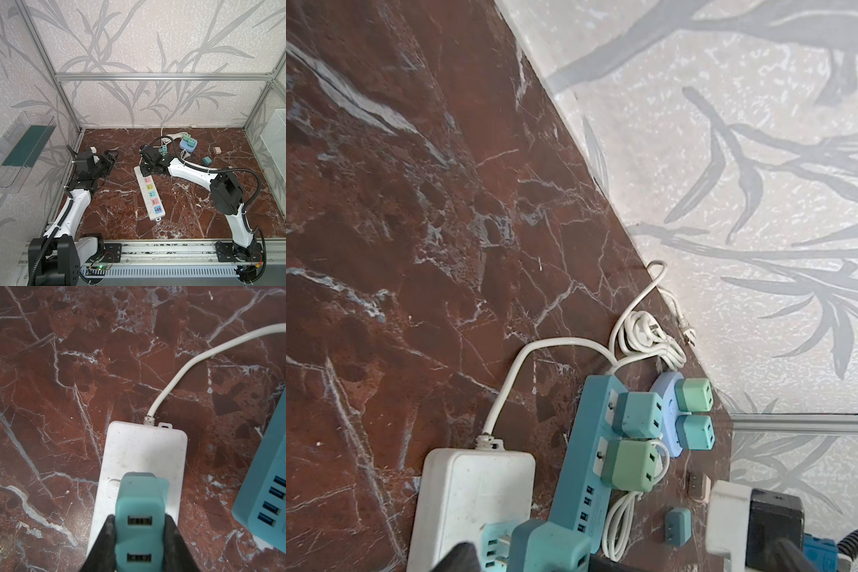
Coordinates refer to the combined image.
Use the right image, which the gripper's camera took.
<question>Find the left/right offset of the blue power strip seen at (x=587, y=475) relative to the tips of the gripper. Reply in plain English.</question>
<answer>1.2 in to the left to line up with the blue power strip seen at (x=587, y=475).</answer>
<question>Please say if the white power strip seen at (x=460, y=500) is on the left or right of the tool. Tell me briefly.</question>
<answer>The white power strip seen at (x=460, y=500)? left.</answer>
<question>How far to the side of the end effector does the plug seen at (x=548, y=559) lie? Tell me briefly.</question>
<answer>Around 1.7 in to the left.</answer>
<question>fingertips to the white power strip seen at (x=460, y=500), forward component along the approach axis only? Tell me briefly.</question>
<answer>Close to 4.7 in.</answer>
